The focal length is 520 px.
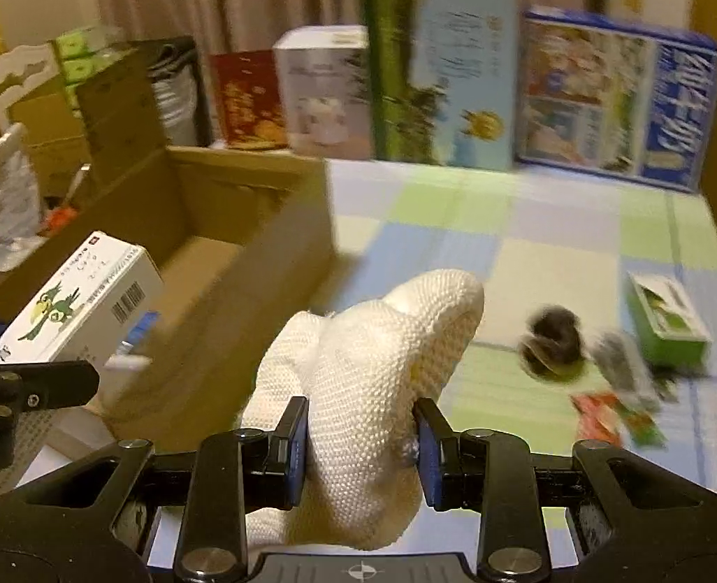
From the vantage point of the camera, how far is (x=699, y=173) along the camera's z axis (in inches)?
24.47

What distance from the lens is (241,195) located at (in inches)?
22.66

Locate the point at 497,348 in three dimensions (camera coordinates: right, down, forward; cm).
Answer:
(13.0, 5.4, 47.7)

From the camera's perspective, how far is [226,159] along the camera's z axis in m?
0.554

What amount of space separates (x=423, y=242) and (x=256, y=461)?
0.528m

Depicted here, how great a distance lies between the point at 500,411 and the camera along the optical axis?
1.387 feet

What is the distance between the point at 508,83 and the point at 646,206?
253mm

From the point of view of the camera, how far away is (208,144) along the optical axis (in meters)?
1.875

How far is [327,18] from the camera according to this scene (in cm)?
150.5

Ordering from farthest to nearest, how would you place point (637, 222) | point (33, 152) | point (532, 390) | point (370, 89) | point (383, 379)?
point (33, 152) > point (370, 89) > point (637, 222) > point (532, 390) > point (383, 379)

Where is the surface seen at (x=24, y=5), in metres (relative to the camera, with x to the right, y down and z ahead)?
(-1.255, -1.061, 1.436)

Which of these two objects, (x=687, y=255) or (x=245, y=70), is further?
(x=245, y=70)

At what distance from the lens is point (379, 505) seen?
4.69 inches

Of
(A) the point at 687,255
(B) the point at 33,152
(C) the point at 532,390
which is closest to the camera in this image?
(C) the point at 532,390

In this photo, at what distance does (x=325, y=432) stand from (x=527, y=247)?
51.7cm

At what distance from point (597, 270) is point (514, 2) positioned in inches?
13.49

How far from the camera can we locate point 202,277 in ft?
1.927

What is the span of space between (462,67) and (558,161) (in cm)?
20.4

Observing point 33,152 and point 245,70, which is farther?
point 33,152

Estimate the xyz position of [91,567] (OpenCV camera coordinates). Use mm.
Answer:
(-32, 34, 51)

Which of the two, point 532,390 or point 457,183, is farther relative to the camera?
point 457,183

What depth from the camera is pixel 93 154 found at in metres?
1.211

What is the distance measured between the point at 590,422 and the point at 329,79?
1.845 ft
